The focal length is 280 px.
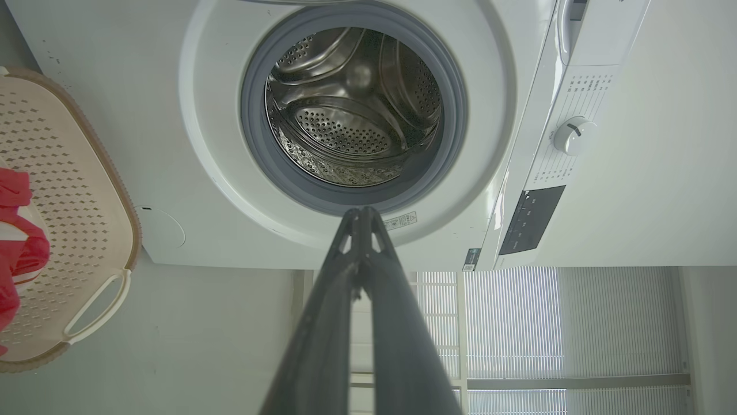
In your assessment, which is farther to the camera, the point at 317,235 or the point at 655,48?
the point at 317,235

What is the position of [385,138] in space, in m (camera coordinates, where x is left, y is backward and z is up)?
(-0.033, -0.480, 0.105)

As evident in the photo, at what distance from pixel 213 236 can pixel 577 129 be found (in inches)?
26.43

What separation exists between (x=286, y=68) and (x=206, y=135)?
6.74 inches

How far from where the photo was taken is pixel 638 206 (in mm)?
538

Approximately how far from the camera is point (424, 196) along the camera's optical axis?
51.2 centimetres

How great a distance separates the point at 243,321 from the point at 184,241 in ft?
2.160

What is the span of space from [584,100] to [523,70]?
0.366 ft

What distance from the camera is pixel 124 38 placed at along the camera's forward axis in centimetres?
36.3

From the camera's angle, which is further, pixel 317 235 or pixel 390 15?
pixel 317 235

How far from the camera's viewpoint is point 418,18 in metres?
0.363

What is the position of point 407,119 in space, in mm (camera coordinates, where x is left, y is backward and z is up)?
(-66, -455, 132)

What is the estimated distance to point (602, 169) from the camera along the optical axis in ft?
1.584

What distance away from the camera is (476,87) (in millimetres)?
406

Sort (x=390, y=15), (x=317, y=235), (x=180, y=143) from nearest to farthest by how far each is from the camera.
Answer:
(x=390, y=15)
(x=180, y=143)
(x=317, y=235)

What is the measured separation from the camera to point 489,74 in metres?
0.394

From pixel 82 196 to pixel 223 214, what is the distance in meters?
0.205

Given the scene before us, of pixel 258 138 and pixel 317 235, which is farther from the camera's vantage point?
pixel 317 235

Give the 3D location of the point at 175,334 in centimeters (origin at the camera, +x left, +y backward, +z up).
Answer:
(50.9, -73.9, -35.9)

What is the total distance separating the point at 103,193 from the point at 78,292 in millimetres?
145

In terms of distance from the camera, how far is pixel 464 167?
474mm

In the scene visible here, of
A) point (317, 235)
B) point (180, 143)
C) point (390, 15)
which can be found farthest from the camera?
point (317, 235)

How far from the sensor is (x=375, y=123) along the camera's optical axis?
469 millimetres
